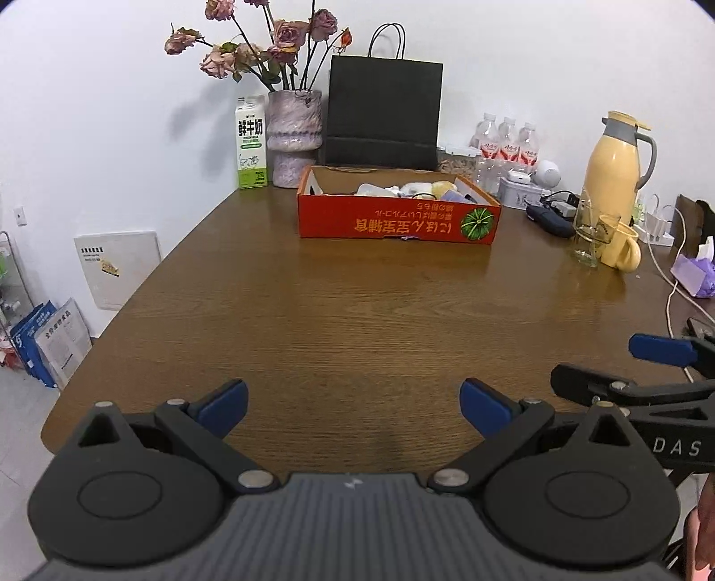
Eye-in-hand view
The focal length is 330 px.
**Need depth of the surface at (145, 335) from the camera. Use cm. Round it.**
30cm.

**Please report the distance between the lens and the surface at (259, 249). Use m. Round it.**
0.47m.

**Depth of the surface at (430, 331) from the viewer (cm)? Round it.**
33cm.

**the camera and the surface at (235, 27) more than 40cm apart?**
Yes.

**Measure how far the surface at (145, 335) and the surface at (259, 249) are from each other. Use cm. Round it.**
22cm.

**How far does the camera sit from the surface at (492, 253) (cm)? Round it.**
50cm.

